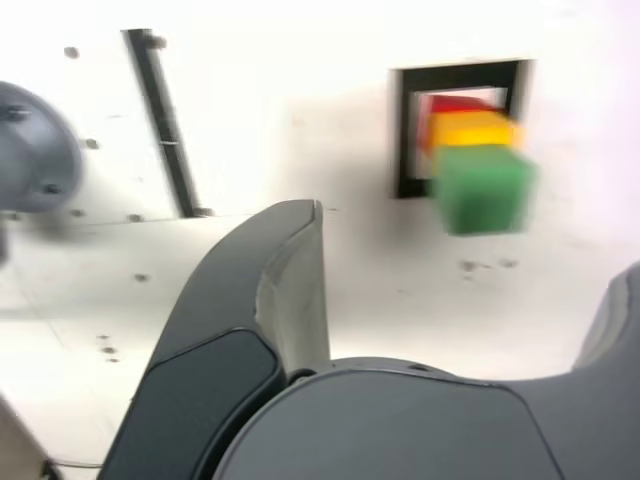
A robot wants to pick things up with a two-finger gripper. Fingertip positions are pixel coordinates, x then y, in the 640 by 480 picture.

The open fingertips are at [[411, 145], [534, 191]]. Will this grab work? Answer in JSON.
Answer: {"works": true}

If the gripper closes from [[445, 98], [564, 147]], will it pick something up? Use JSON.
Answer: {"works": false, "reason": "slips"}

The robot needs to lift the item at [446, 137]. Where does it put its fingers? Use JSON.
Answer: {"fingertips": [[418, 144], [528, 195]]}

